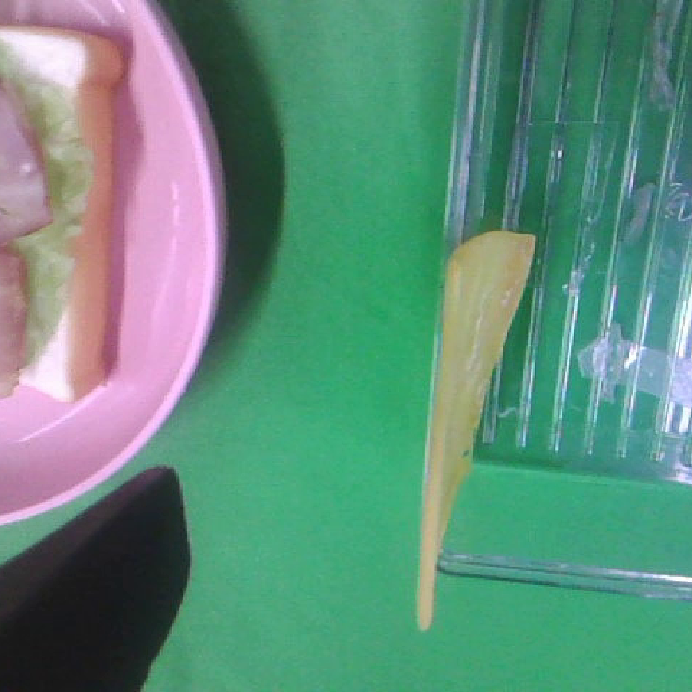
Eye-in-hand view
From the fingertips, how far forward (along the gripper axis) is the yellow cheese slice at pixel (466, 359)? Close to 0.067 metres.
